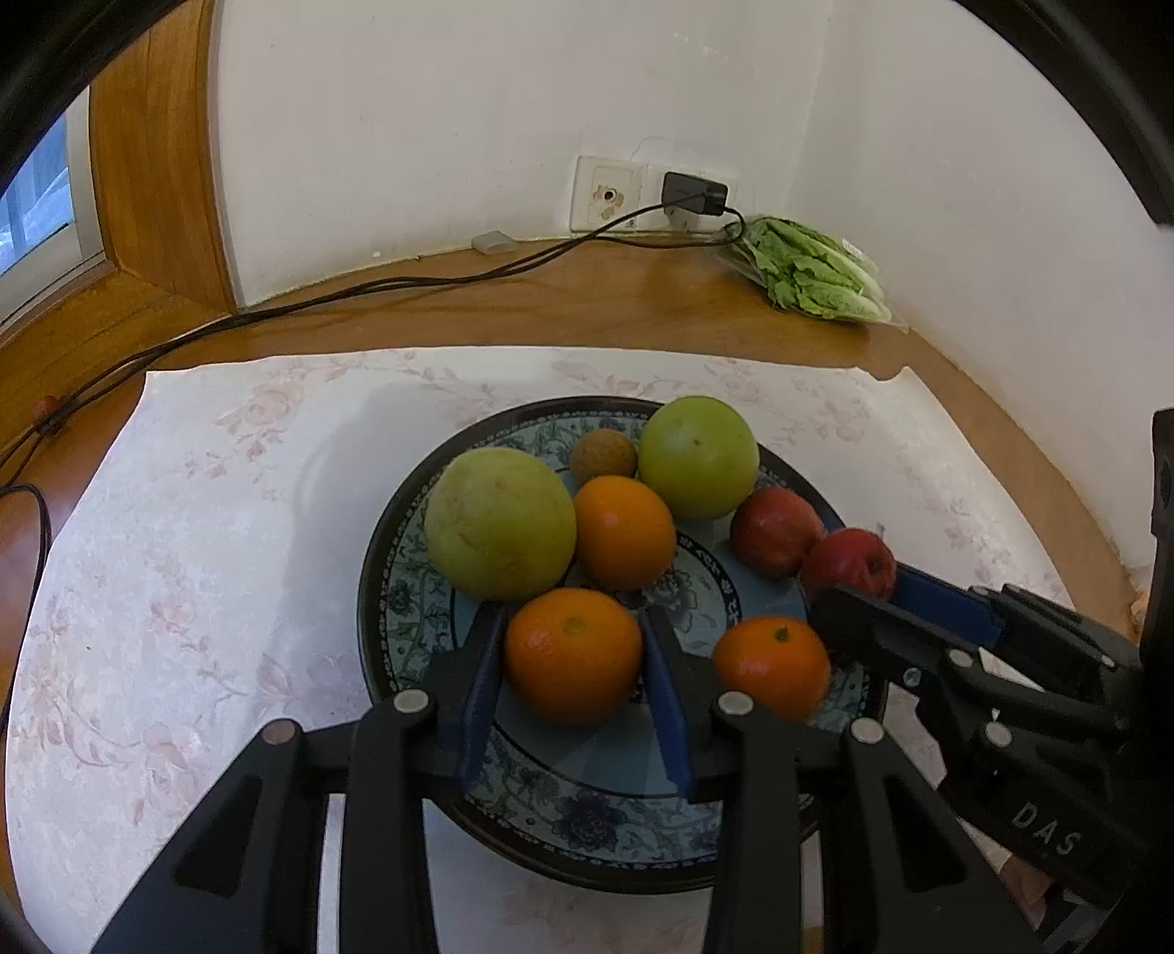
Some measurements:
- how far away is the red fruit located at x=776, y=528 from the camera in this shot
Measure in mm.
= 135
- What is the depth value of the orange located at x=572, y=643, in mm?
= 97
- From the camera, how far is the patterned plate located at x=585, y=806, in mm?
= 94
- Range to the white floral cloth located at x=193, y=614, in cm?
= 11.3
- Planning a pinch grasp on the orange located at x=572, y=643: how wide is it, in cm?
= 3.2
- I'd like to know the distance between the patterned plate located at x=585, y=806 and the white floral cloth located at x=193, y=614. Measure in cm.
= 14.1
